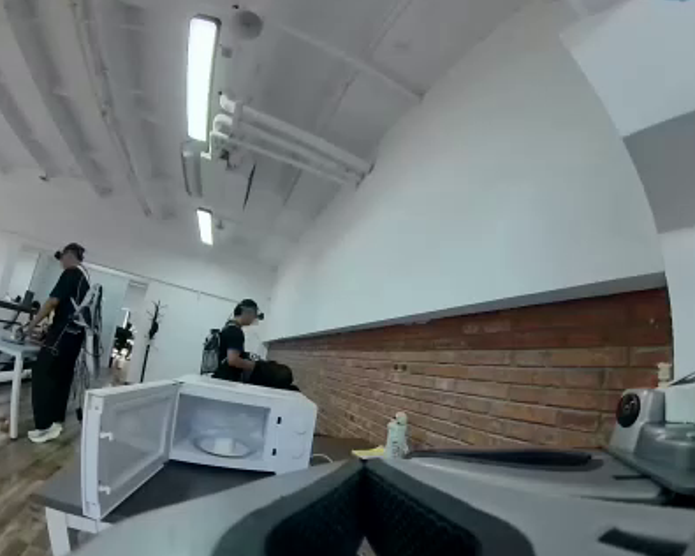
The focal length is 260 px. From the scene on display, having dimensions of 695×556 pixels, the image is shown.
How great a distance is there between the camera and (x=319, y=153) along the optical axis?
7.210ft

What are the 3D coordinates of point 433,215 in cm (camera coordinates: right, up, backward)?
(40.4, 30.4, -123.8)

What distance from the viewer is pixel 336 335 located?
7.050 feet

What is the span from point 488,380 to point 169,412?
3.380ft

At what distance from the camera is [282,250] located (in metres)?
4.871

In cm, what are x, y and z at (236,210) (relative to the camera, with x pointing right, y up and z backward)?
(-140.3, 89.2, -330.7)

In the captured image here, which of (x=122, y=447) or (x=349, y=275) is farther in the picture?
(x=349, y=275)

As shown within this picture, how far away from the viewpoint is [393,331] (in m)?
1.456

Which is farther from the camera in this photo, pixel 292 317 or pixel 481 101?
pixel 292 317

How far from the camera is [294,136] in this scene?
2006mm

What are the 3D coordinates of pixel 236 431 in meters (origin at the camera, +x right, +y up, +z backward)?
(-0.443, -0.587, -0.885)

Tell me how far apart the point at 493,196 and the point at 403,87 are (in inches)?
52.94

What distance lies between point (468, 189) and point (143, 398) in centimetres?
129.3

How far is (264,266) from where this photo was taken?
217.18 inches

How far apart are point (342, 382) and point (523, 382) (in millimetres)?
1327

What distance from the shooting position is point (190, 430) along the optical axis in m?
0.800

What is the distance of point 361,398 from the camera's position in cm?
151.8

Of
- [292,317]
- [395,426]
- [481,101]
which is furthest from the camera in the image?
[292,317]

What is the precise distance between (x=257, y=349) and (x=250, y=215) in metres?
2.612

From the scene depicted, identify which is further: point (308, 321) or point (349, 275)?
point (308, 321)

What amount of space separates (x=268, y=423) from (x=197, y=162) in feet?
8.812

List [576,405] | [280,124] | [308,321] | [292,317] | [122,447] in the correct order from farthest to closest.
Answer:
1. [292,317]
2. [308,321]
3. [280,124]
4. [576,405]
5. [122,447]

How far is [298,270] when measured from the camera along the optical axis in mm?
3635
